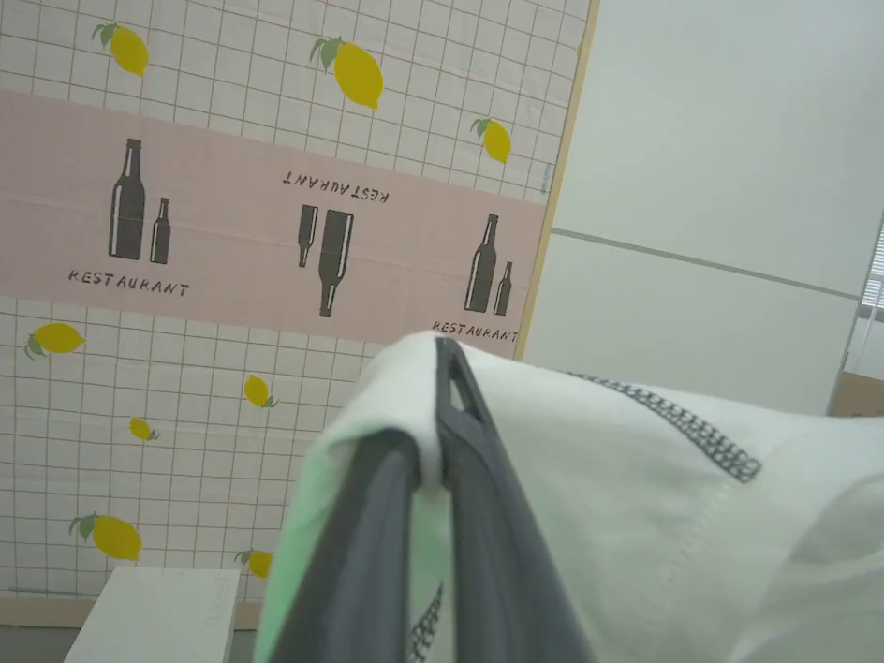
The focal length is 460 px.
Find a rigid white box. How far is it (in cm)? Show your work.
Position in the image: (155, 619)
Edges: (86, 619), (234, 619)
Size in pixels = 234 - 86 = 148 px
Real size: about 22.4 cm
Distance from the camera = focal length * real size / size in pixels = 460 * 22.4 / 148 = 69.6 cm
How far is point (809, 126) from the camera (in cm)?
115.4
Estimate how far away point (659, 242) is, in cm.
111.9
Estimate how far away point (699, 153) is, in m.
1.092
